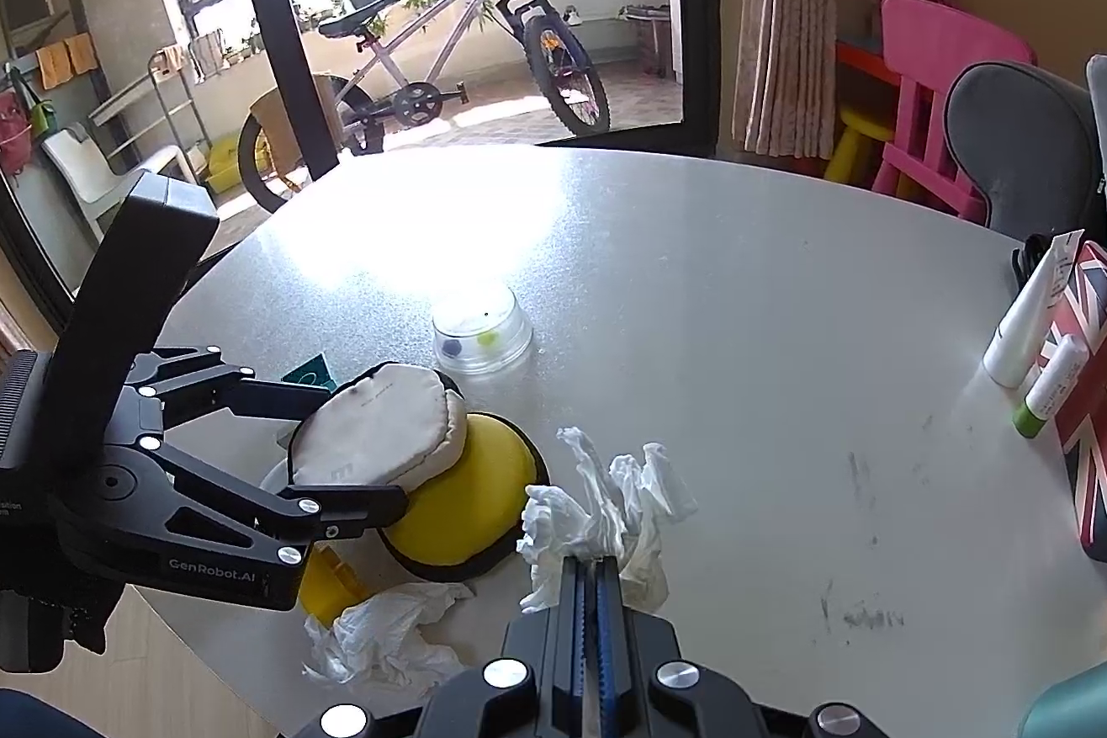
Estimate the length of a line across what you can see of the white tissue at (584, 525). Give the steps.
Actual size ≈ 3.5 cm
Edges: (522, 515), (661, 539)
Size in pixels = sqrt((661 - 522)^2 + (539 - 515)^2) = 141 px
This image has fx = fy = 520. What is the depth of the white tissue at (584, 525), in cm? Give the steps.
Distance from the camera = focal length * actual size / size in pixels = 520 * 3.5 / 141 = 12.9 cm
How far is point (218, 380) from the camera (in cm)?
18.9
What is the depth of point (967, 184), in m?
0.697
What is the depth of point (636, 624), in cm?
9.8
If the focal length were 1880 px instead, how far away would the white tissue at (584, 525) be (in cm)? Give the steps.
Distance from the camera = focal length * actual size / size in pixels = 1880 * 3.5 / 141 = 46.7 cm
